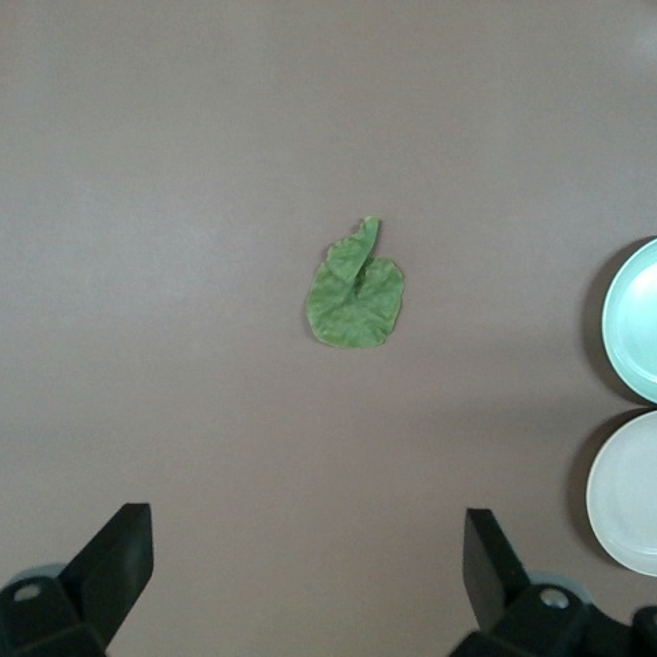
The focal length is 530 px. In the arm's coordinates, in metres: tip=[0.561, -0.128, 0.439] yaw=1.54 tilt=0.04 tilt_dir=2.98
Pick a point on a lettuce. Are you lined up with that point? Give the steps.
Lettuce: pixel (357, 290)
Where the gripper would land: (332, 371)
Error right in the image ≈ 0.030 m
Error up in the image ≈ 0.090 m
Image right, in the arm's axes = (cos(yaw), sin(yaw)) = (cos(1.54), sin(1.54)) = (0.031, 1.000)
Image up, in the arm's axes = (-sin(yaw), cos(yaw)) = (-1.000, 0.031)
Move = error right · image right + error up · image up = 0.030 · (0.031, 1.000) + 0.090 · (-1.000, 0.031) = (-0.089, 0.033) m
New position = tip + move = (0.561, -0.128) + (-0.089, 0.033) = (0.472, -0.095) m
Length of the move = √((-0.089)² + 0.033²) = 0.095 m
Lined up (within 0.02 m)? 0.095 ≥ 0.02, so no
